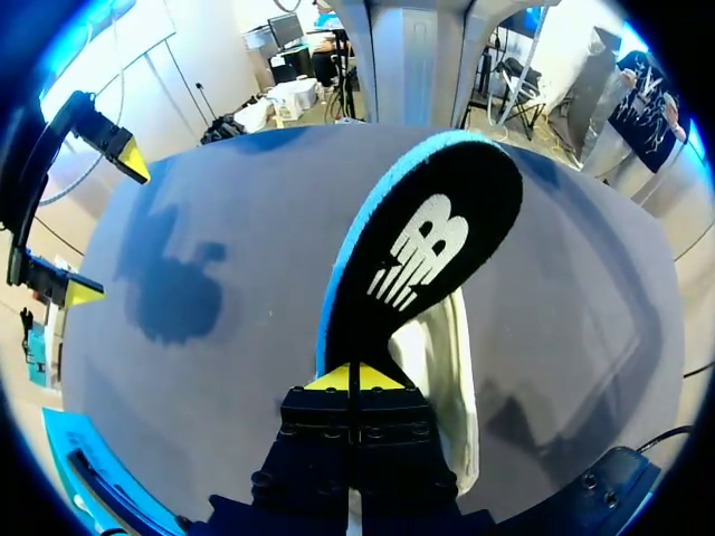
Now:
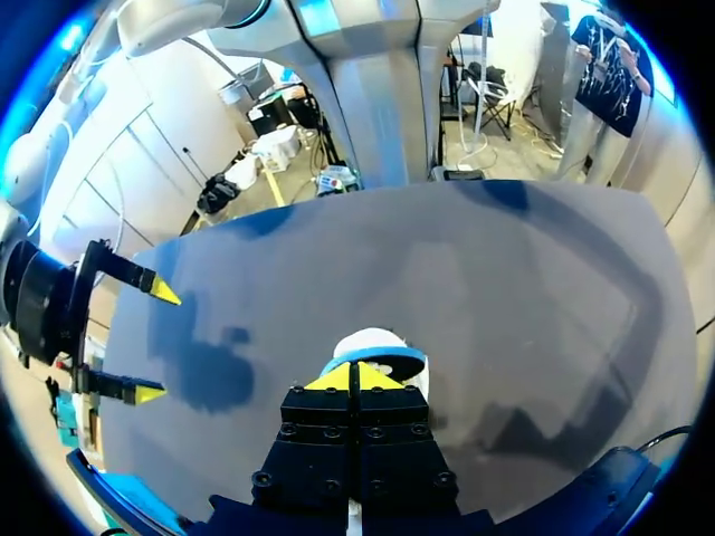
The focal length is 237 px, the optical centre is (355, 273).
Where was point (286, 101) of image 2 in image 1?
[311, 53]
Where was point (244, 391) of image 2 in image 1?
[210, 319]
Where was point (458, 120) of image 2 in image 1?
[485, 107]
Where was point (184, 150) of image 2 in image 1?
[198, 85]
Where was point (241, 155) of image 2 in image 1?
[254, 100]
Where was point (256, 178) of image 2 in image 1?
[265, 123]
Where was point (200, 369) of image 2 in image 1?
[164, 290]
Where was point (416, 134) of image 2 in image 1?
[445, 98]
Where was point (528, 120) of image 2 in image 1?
[553, 127]
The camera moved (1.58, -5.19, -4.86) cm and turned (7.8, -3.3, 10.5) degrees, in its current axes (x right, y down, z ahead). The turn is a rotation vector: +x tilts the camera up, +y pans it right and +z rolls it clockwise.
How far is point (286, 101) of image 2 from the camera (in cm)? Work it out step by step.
Match in image 1: (311, 53)
Lens distortion: too large to triangulate
Depth by eye ≈ 182.9 cm
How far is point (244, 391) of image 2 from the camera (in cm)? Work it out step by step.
Match in image 1: (210, 319)
Lens distortion: too large to triangulate
Depth by eye ≈ 26.6 cm
